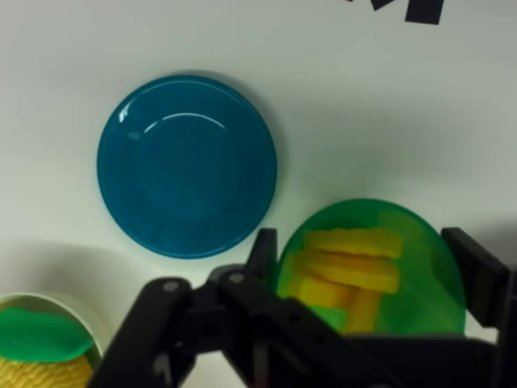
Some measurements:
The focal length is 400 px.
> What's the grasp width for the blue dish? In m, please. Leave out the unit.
0.098
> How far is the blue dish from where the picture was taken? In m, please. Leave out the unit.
0.216
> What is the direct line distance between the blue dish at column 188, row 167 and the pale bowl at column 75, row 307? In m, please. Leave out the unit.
0.094
